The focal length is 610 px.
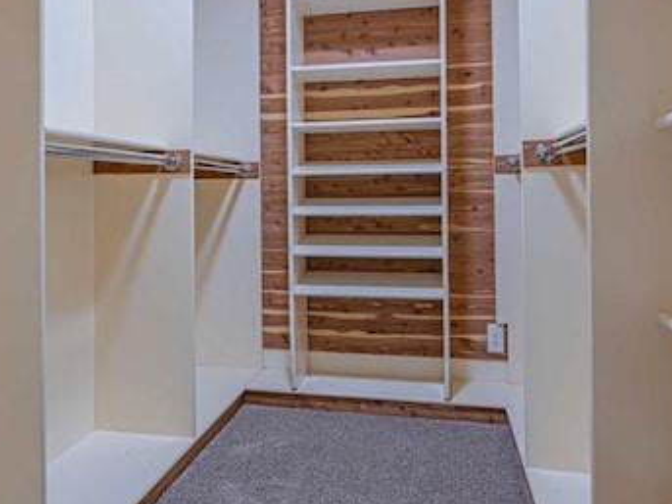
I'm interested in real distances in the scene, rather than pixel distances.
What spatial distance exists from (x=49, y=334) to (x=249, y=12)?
5.72 feet

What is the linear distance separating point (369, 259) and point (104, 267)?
131cm

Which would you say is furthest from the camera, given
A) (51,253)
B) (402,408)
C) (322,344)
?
(322,344)

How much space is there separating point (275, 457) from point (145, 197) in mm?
980

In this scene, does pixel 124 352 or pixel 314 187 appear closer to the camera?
pixel 124 352

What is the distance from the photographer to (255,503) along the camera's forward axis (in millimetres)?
1778

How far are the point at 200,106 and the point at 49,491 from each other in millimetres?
1805

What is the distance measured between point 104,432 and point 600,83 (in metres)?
1.87

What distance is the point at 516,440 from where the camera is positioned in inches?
87.4

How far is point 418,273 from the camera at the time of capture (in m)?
2.81

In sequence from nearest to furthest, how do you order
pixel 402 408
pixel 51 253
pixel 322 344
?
1. pixel 51 253
2. pixel 402 408
3. pixel 322 344

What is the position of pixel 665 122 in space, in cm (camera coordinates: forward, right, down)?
(114, 59, -24)

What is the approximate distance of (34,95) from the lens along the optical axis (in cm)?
127

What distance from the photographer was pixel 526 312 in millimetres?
1953

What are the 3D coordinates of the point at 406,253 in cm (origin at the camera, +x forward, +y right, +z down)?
(247, 27, 0)

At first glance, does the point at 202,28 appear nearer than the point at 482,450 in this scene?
No

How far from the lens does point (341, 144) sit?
2.86 metres

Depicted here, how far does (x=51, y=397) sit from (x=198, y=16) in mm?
1870

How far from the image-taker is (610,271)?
1.22m

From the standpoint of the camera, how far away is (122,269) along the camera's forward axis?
2.11m

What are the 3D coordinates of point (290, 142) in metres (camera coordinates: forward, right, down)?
(2.54, -0.19, -0.46)

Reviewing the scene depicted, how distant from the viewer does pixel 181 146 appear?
6.72ft

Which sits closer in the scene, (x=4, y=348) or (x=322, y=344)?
(x=4, y=348)
